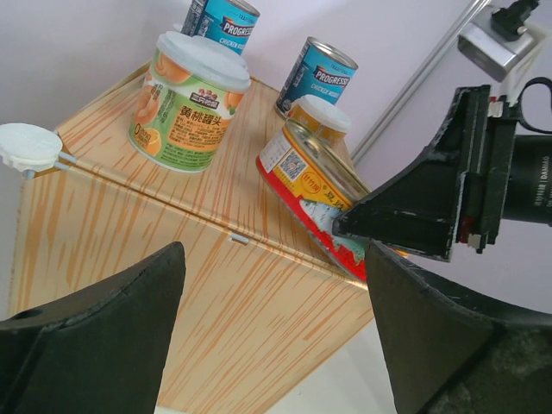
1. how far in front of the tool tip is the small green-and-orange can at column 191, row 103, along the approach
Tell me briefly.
About 13 cm along the axis.
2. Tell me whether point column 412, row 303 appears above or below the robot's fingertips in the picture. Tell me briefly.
Point column 412, row 303 appears below the robot's fingertips in the picture.
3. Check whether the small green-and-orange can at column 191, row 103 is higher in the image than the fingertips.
Yes.
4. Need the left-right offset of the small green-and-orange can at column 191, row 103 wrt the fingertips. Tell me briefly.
Best guess: 6 cm left.
